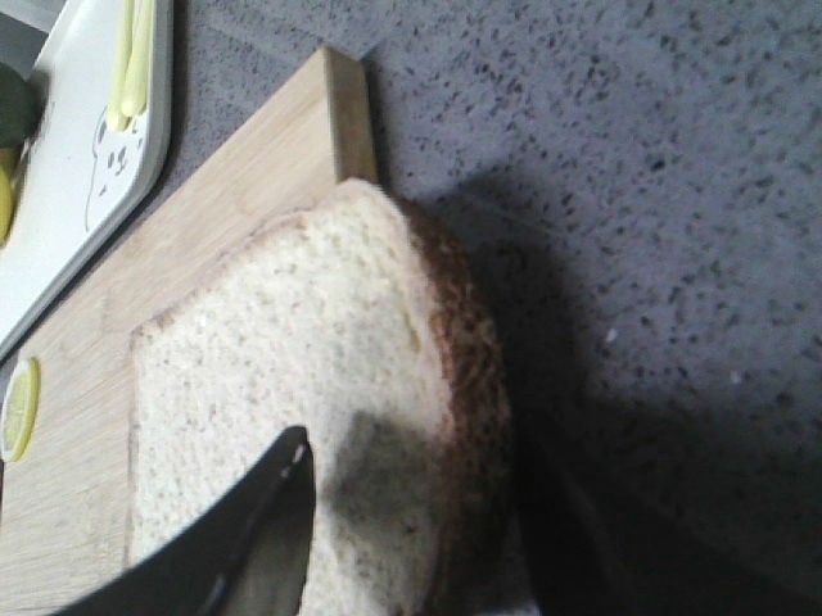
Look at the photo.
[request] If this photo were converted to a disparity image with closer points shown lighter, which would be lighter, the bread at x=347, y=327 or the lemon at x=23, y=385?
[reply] the bread
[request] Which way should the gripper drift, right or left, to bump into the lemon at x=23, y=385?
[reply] left
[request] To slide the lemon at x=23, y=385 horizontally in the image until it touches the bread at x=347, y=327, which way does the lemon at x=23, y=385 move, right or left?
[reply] right
